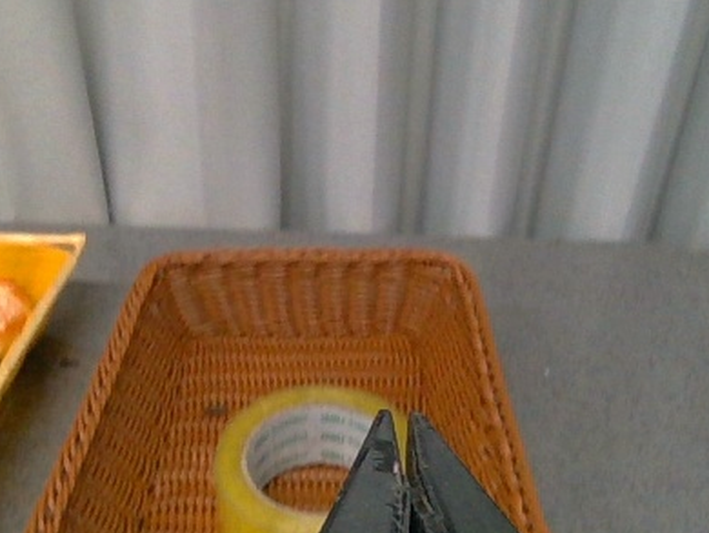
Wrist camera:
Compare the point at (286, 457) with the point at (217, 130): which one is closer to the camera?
Looking at the point at (286, 457) and the point at (217, 130), the camera sits closer to the point at (286, 457).

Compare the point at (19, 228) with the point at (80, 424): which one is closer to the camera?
Looking at the point at (19, 228) and the point at (80, 424), the camera sits closer to the point at (80, 424).

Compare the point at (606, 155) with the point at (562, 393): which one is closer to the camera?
Looking at the point at (606, 155) and the point at (562, 393), the camera sits closer to the point at (562, 393).

